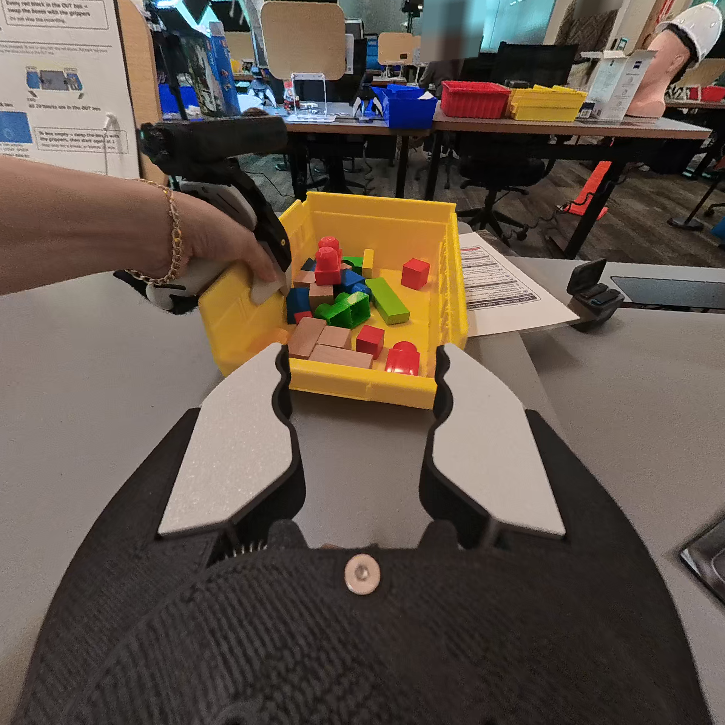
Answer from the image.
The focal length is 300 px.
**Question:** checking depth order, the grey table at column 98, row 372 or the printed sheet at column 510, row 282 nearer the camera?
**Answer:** grey table

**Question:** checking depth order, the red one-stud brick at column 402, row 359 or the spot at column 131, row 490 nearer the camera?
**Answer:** spot at column 131, row 490

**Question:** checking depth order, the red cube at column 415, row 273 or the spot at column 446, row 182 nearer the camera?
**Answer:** red cube at column 415, row 273

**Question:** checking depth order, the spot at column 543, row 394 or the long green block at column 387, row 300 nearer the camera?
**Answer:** spot at column 543, row 394

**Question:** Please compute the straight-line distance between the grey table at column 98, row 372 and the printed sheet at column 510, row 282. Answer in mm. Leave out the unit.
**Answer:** 542

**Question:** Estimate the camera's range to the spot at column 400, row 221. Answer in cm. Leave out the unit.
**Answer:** 43.6

